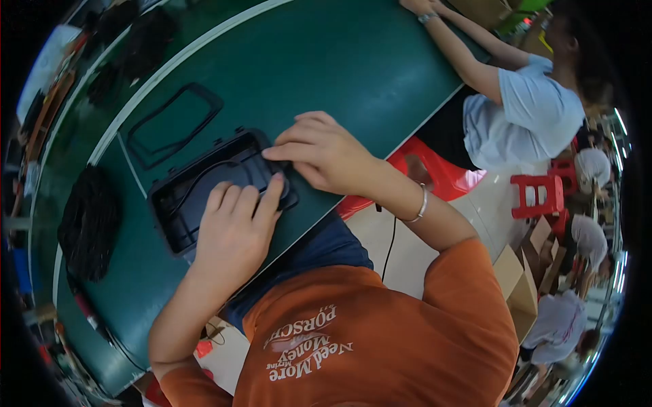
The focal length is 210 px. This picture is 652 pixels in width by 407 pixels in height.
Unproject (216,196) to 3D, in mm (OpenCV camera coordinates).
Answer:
(-108, -8, 202)

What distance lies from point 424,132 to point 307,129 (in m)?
0.54

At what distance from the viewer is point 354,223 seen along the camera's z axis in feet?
3.36

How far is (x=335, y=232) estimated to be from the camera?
19.09 inches

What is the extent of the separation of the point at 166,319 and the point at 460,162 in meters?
0.80

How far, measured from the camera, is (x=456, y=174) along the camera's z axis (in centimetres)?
60.1

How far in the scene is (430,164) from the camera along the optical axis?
66.3 centimetres

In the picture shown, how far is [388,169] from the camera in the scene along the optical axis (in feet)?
0.83

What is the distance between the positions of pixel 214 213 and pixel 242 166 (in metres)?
0.09

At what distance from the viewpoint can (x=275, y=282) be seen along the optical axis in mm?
432

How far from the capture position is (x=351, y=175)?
0.757 feet

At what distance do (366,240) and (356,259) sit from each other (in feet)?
2.00

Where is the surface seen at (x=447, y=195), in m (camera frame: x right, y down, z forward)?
(0.460, -0.032, 0.638)

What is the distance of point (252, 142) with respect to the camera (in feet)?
0.85

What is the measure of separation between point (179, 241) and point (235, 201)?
0.12m

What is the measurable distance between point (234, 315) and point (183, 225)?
0.33 metres

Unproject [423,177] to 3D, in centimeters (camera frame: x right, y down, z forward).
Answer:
(57.9, -14.5, 103.9)

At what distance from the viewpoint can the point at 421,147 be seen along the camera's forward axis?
63.8cm
